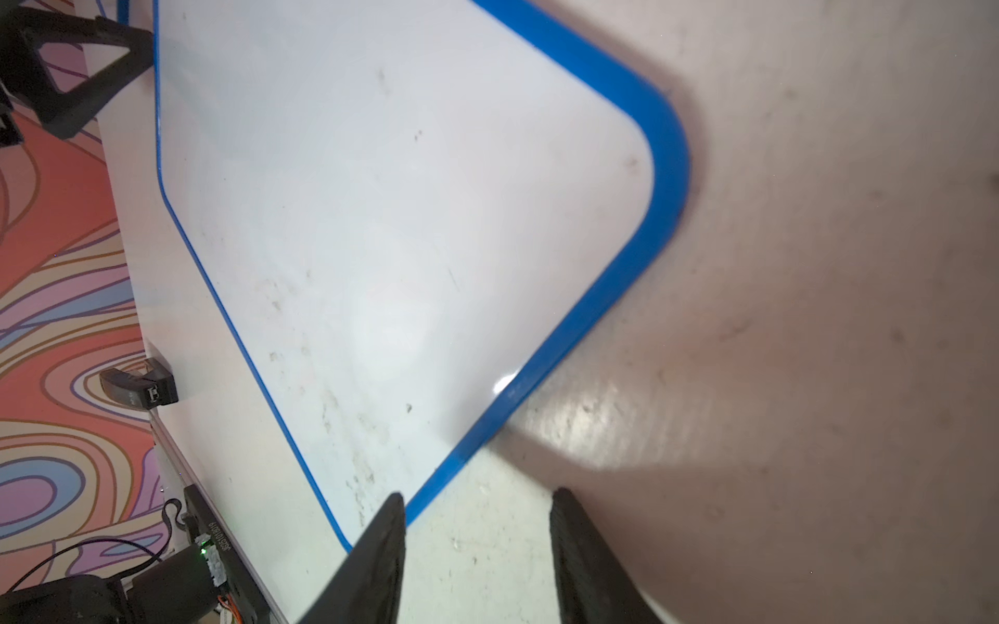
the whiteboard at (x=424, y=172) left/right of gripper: left
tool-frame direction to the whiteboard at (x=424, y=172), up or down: up
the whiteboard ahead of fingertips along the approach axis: 5 centimeters
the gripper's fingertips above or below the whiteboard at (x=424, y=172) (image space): below
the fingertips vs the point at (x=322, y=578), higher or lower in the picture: higher
